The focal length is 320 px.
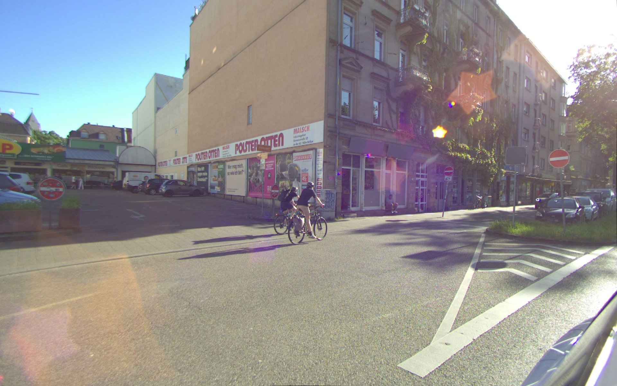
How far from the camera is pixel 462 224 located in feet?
48.6

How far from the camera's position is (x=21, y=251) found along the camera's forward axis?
289 inches

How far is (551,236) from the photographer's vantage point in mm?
10297

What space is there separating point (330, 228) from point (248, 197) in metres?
11.1

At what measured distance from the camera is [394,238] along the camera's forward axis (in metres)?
10.1

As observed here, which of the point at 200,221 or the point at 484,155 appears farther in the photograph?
the point at 484,155

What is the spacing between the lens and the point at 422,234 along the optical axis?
11203 millimetres

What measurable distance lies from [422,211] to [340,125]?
9.26 meters

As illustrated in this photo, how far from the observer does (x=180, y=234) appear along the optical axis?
9.98m

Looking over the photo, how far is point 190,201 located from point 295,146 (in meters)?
9.12

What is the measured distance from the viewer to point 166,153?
45449 millimetres

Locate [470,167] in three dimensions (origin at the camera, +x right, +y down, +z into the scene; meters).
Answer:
(13.66, -1.72, 26.23)

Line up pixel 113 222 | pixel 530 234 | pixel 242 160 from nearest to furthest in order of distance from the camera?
pixel 530 234, pixel 113 222, pixel 242 160

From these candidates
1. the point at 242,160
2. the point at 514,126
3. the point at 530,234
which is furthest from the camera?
the point at 514,126

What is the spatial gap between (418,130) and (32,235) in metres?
19.9

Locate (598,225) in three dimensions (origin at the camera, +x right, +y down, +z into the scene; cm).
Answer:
(1027, 122, 1113)

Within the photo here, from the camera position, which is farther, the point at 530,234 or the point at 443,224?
the point at 443,224

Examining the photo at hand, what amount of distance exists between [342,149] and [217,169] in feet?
46.6

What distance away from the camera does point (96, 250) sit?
25.4 feet

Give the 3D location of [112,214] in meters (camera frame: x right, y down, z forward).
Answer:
(-8.56, 1.09, 14.21)

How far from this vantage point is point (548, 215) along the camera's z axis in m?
15.3

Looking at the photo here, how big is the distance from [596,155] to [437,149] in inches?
2903
